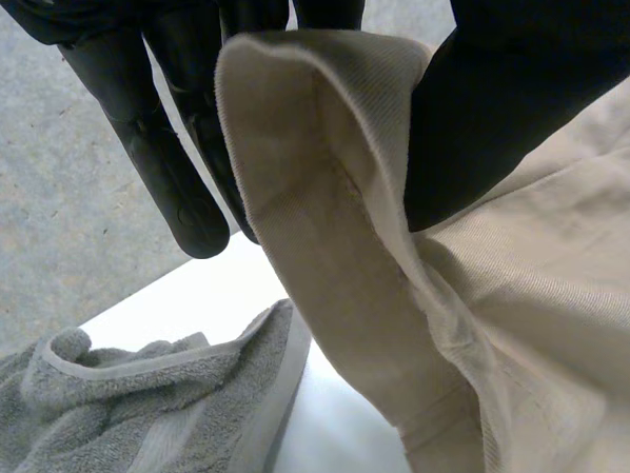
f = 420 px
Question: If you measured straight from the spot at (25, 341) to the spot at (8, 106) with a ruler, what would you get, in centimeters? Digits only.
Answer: 30.9

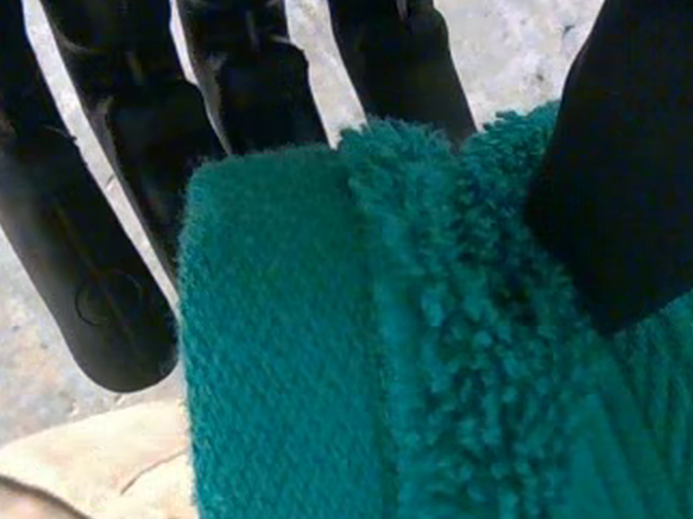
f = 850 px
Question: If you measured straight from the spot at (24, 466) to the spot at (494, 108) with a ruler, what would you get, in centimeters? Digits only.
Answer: 45.0

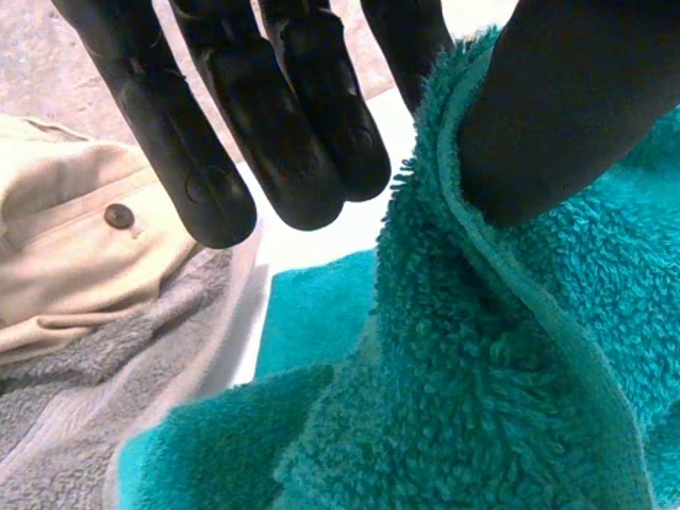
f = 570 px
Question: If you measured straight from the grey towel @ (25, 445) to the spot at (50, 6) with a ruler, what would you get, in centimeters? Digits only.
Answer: 45.6

